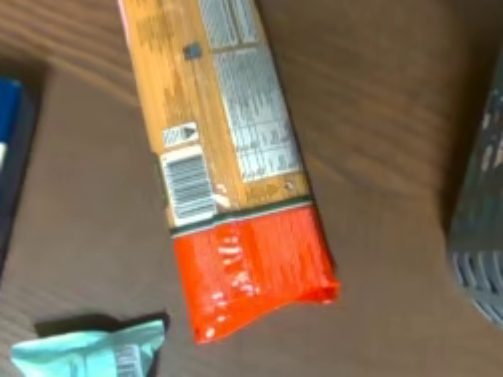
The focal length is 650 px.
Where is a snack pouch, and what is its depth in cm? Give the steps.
Pixel: (255, 261)
Opposite edges: (143, 108), (275, 77)
Size in pixels = sqrt((275 - 143)^2 + (108 - 77)^2) = 136 px
True size ≈ 8.4 cm
Distance = focal length * true size / size in pixels = 650 * 8.4 / 136 = 40.1 cm
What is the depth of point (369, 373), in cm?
39.0
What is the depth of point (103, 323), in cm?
39.4
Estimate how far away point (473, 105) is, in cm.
42.9
